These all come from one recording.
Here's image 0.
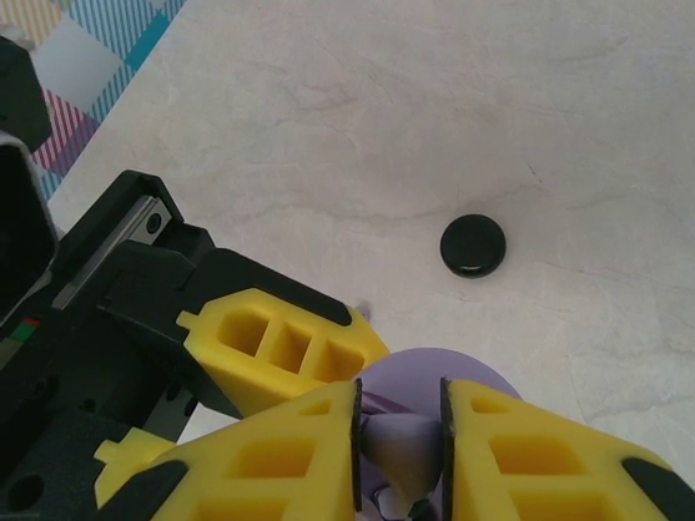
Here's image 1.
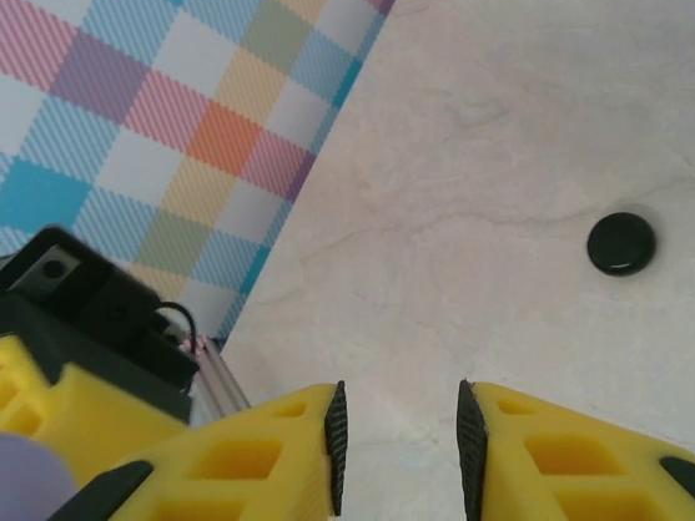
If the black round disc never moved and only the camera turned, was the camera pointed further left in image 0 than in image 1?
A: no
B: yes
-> A
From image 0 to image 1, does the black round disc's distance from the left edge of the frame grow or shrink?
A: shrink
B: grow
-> B
